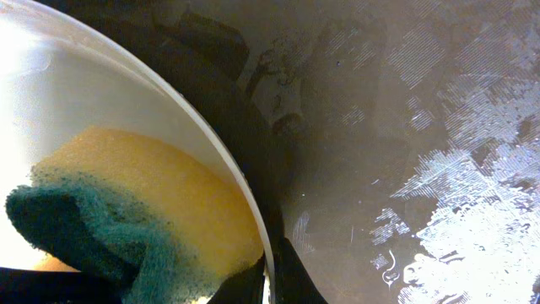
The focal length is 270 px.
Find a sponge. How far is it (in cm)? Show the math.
Position in the image: (167, 218)
Endpoints: (98, 272), (190, 157)
Size in the image = sqrt((190 - 98)^2 + (272 - 157)^2) = 147 px
Real size ≈ 4.3 cm
Distance = focal length * real size / size in the image = 270 * 4.3 / 147 = 7.9 cm
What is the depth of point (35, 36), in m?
0.096
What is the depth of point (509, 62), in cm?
7.3
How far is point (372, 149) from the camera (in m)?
0.086
